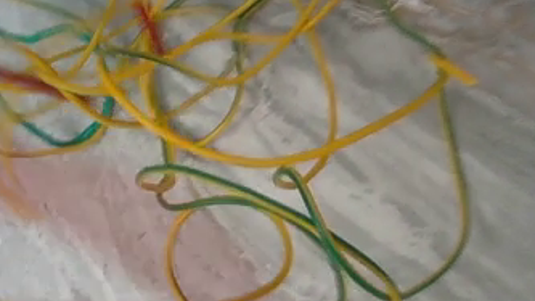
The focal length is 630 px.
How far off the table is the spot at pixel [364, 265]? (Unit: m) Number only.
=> 0.000
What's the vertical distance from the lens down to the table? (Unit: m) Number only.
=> 0.169
